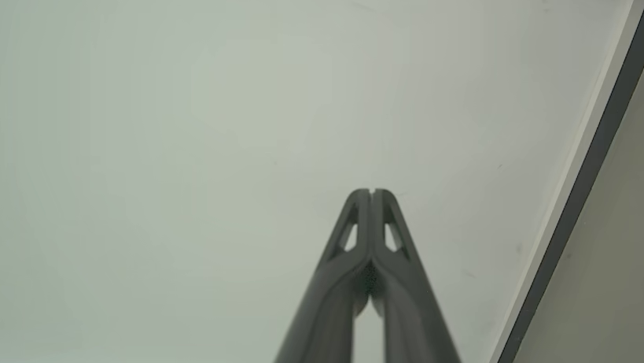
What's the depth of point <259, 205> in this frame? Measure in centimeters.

The camera is 75.4 centimeters from point <259, 205>.

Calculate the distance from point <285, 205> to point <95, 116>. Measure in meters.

Best guess: 0.344 meters.

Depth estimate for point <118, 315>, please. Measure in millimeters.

It's 940 millimeters away.

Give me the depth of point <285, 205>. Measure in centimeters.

I'd estimate 75.2 centimeters.

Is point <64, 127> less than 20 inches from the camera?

No.

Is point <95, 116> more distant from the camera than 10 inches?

Yes.

